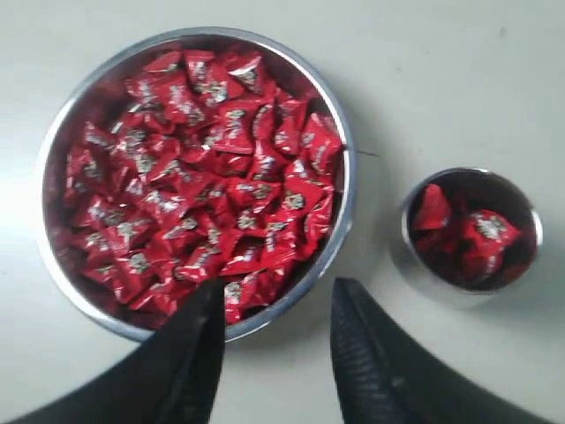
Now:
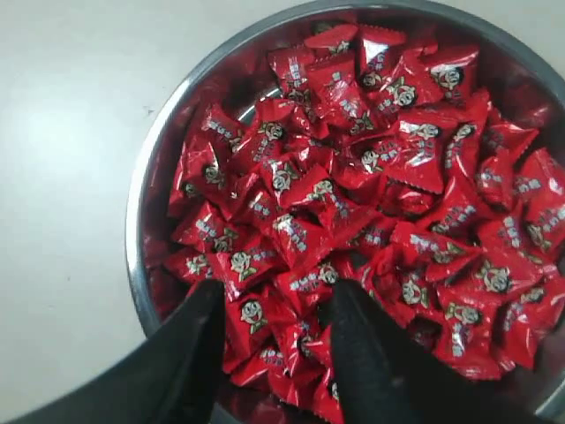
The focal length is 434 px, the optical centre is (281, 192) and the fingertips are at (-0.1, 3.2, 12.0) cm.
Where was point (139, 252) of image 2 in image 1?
[49, 237]
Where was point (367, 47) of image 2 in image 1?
[190, 65]
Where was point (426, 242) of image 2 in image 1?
[246, 186]
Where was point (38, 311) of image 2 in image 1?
out of view
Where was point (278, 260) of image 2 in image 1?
[154, 223]
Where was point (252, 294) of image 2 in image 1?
[138, 249]
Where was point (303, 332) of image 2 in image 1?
[175, 264]
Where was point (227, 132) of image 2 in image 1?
[103, 142]
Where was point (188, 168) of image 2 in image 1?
[74, 171]
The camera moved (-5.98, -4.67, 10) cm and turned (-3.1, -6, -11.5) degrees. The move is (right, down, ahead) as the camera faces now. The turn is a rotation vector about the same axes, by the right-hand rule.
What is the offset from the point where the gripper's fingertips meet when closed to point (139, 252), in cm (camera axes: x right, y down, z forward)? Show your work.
In image 1: (49, 237)
Lens distortion: small
Corrected for the turn = (49, 237) rotated by (3.1, 6, 11.5) degrees = (103, 172)
Disparity in y = 172 − 252 = -80 px
Pixels from centre = 172 − 192 = -20 px
Depth = (focal length × move down − pixels from centre × move ahead) ÷ disparity = (434 × (-4.67) − (-20) × 10) ÷ (-80) = (-2026.78 − (-200)) ÷ (-80) = -1826.78 ÷ (-80) = 22.8 cm
Right of the camera = (x − centre x) × depth ÷ focal length = (139 − 281) × 22.8 ÷ 434 = -7.5 cm
Down from the camera = (y − centre y) × depth ÷ focal length = (252 − 192) × 22.8 ÷ 434 = 3.2 cm
From the fingertips = (right, down, depth) − fingertips = (-7.5, 3.2, 22.8) − (-0.1, 3.2, 12.0) = (-7.4, 0.0, 10.8) cm
If I closed now, would that point be between the fingertips? no
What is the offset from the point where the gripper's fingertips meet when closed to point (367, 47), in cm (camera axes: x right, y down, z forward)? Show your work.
In image 1: (190, 65)
Lens distortion: small
Corrected for the turn = (190, 65) rotated by (3.1, 6, 11.5) degrees = (265, 30)
Disparity in x = 265 − 367 = -102 px
Pixels from centre = 265 − 281 = -16 px
Depth = (focal length × move right − pixels from centre × move ahead) ÷ disparity = (434 × (-5.98) − (-16) × 10) ÷ (-102) = (-2595.32 − (-160)) ÷ (-102) = -2435.32 ÷ (-102) = 23.9 cm
Right of the camera = (x − centre x) × depth ÷ focal length = (367 − 281) × 23.9 ÷ 434 = 4.7 cm
Down from the camera = (y − centre y) × depth ÷ focal length = (47 − 192) × 23.9 ÷ 434 = -8.0 cm
From the fingertips = (right, down, depth) − fingertips = (4.7, -8.0, 23.9) − (-0.1, 3.2, 12.0) = (4.8, -11.2, 11.9) cm
If I closed now, would that point be between the fingertips? no
